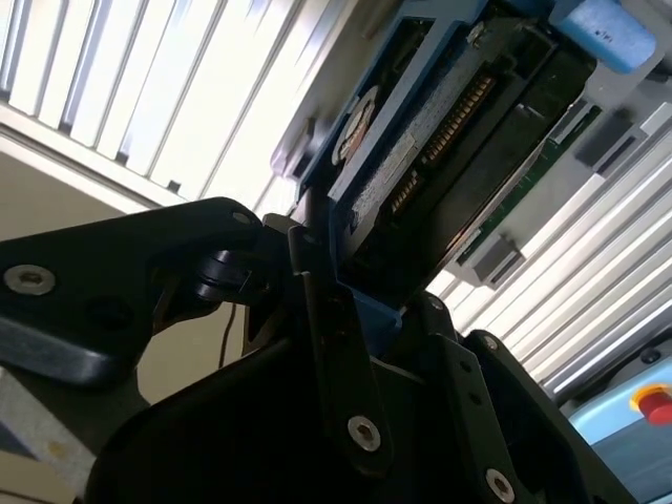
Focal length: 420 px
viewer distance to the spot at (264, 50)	263 mm
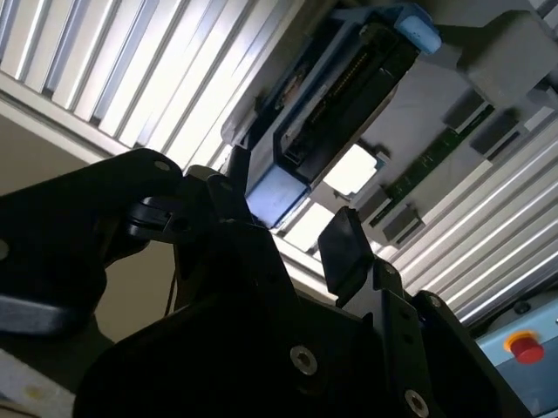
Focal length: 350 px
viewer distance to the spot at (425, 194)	320 mm
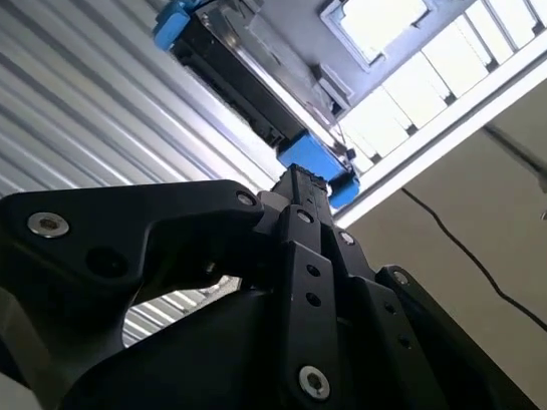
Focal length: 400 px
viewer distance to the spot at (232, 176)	369 mm
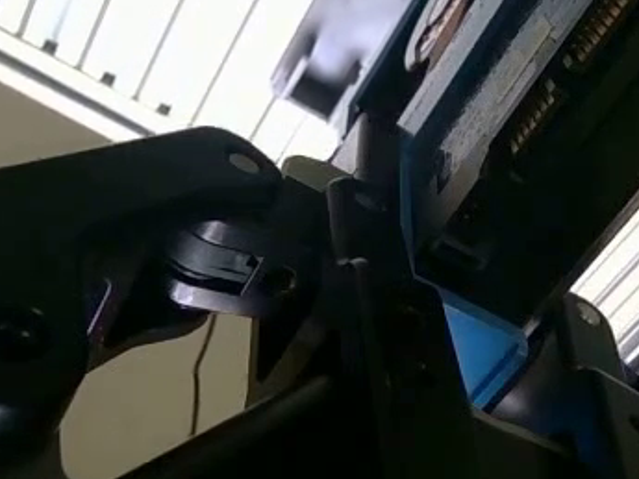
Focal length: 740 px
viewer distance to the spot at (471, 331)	121 mm
